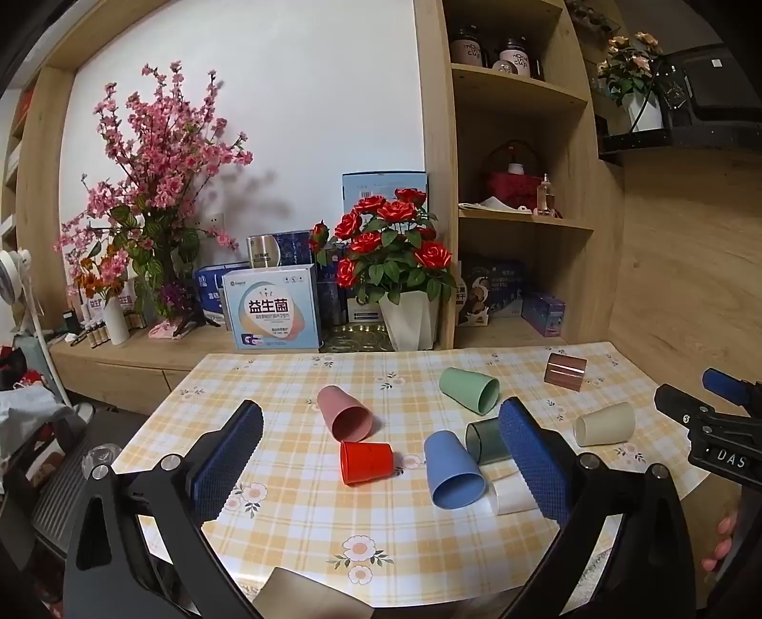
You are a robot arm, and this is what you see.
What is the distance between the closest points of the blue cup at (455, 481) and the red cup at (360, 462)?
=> 4.6 cm
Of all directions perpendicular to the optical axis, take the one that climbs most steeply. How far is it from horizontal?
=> 70°
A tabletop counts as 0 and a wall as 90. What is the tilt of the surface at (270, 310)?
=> 90°
